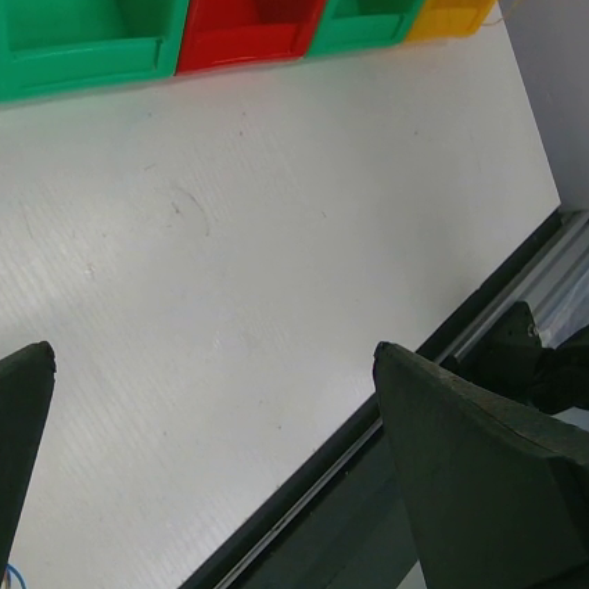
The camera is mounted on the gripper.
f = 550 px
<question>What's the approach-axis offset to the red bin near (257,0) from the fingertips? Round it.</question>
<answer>36 centimetres.</answer>
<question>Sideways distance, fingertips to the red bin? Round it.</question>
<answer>Right by 3 centimetres.</answer>
